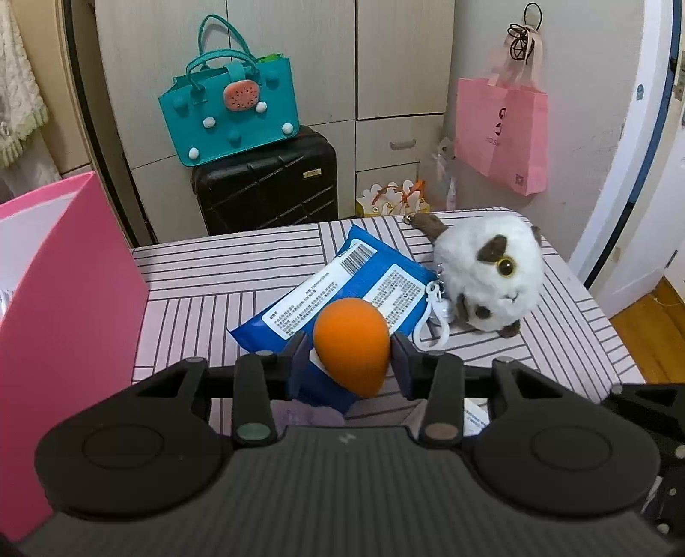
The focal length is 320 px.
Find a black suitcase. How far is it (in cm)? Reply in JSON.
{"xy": [284, 182], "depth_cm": 70.6}
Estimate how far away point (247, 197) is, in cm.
69.1
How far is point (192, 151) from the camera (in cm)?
61.7
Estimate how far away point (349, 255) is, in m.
0.213
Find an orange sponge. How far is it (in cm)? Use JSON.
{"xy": [350, 331], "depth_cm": 13.5}
